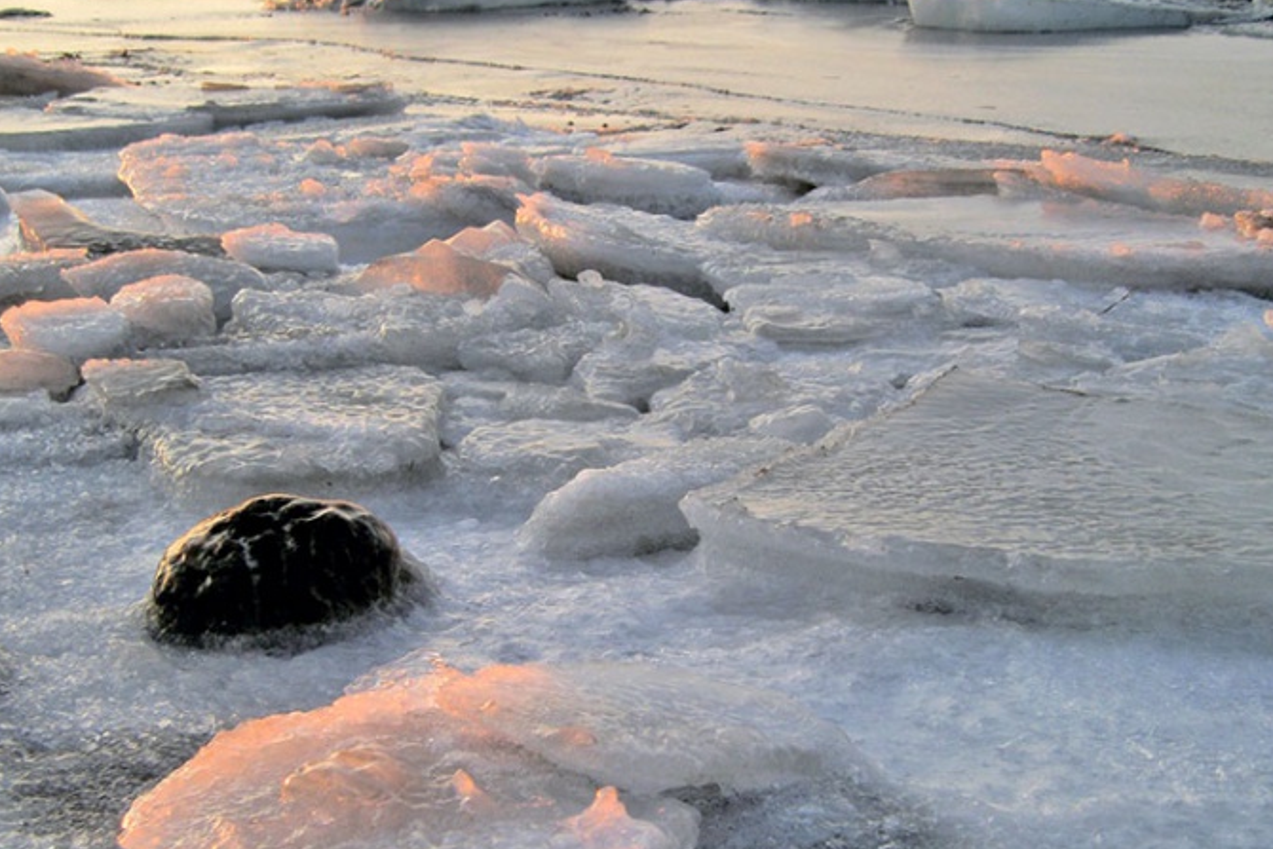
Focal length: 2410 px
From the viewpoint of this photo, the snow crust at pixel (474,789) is 1.73 m away.
